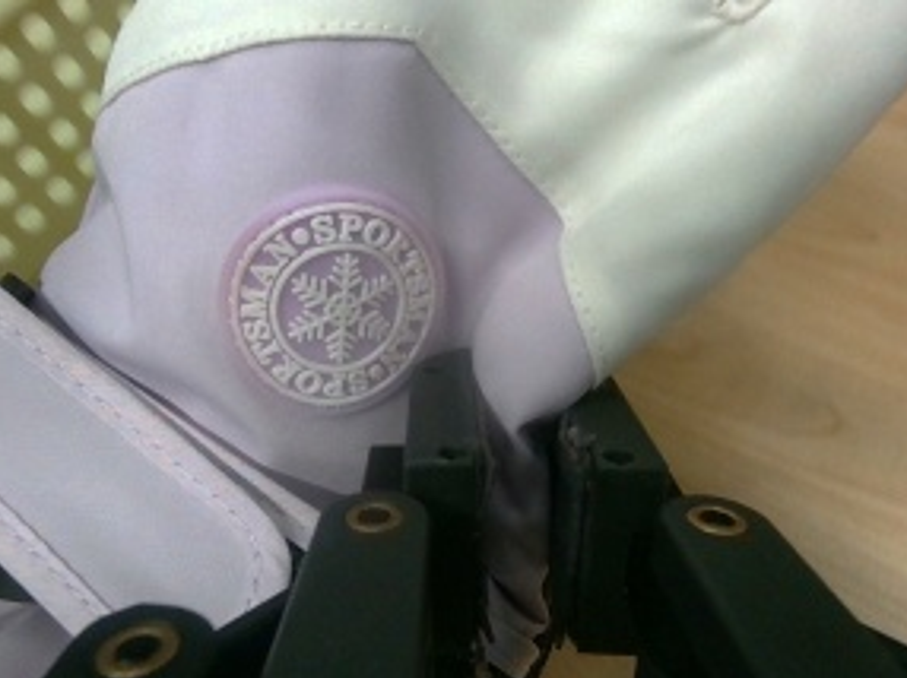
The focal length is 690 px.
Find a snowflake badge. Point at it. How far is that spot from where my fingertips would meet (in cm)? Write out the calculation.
Where the fingertips would meet: pixel (491, 419), depth ≈ 11.2 cm
Snowflake badge: pixel (331, 289), depth ≈ 8.9 cm
Ahead = object depth - fingertip depth = 8.9 - 11.2 = -2.3 cm
Right of the fingertips ≈ -2.2 cm
Down from the fingertips ≈ -1.8 cm
Total distance = √(ahead² + right² + down²) = √((-2.3)² + (-2.2)² + (-1.8)²) = 3.7 cm
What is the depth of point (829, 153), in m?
0.08
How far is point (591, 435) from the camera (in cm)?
8.4
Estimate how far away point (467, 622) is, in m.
0.08
